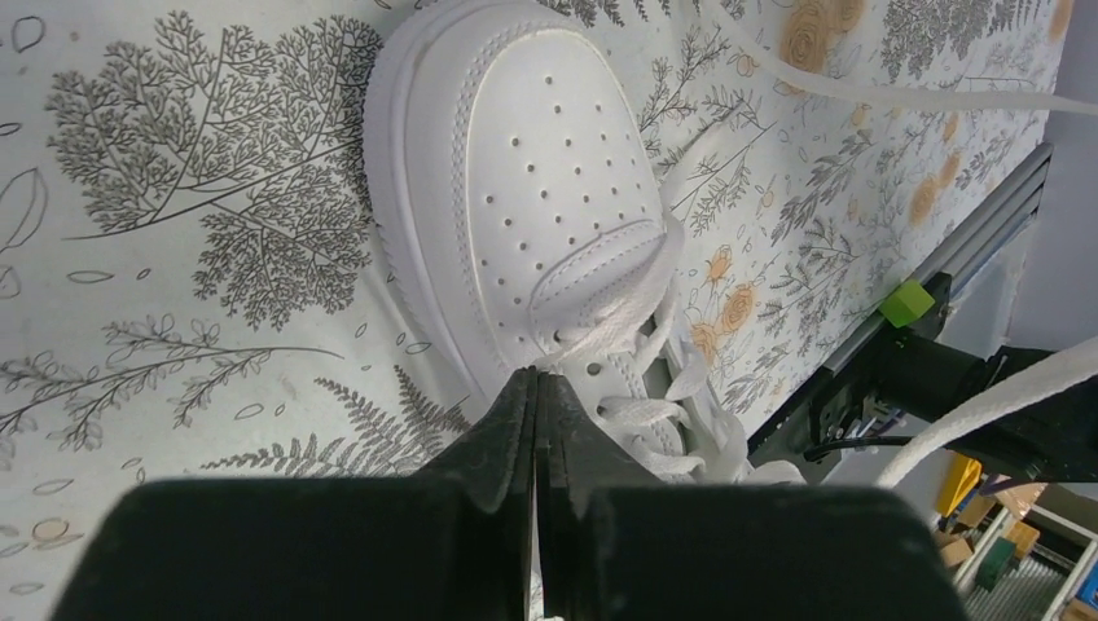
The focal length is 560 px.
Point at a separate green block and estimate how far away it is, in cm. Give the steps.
Location: (909, 303)
Edges: (888, 321), (924, 289)
Size in the image = sqrt((924 - 888)^2 + (321 - 289)^2) = 48 px
True size ≈ 3.6 cm
Depth = focal length * true size / size in the image = 560 * 3.6 / 48 = 42.0 cm
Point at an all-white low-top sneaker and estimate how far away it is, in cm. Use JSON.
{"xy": [531, 236], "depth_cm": 15.0}
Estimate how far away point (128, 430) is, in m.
0.162
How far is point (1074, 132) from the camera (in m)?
0.548
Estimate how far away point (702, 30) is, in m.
0.239
